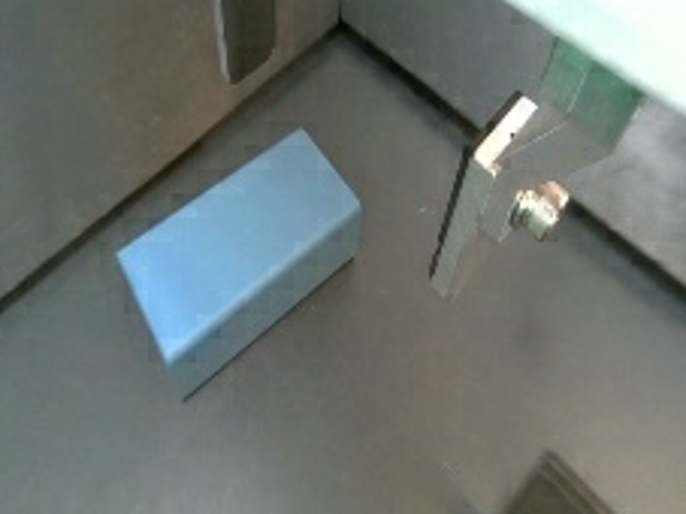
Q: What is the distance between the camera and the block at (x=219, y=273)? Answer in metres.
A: I'd say 0.201 m.
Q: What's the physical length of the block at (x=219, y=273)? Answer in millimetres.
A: It's about 99 mm long.
